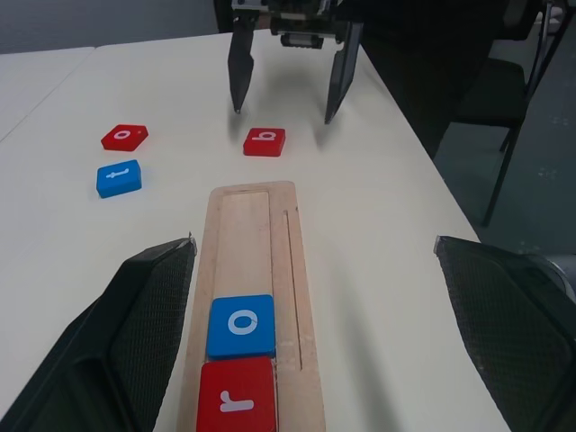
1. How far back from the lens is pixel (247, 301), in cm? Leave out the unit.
16.7
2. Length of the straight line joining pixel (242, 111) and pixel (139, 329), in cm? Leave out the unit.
29.6
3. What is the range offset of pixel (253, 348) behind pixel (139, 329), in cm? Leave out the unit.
8.2
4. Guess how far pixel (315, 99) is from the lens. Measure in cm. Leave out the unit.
34.6
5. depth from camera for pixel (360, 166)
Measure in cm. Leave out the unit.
26.2
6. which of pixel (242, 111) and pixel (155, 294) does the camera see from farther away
pixel (242, 111)
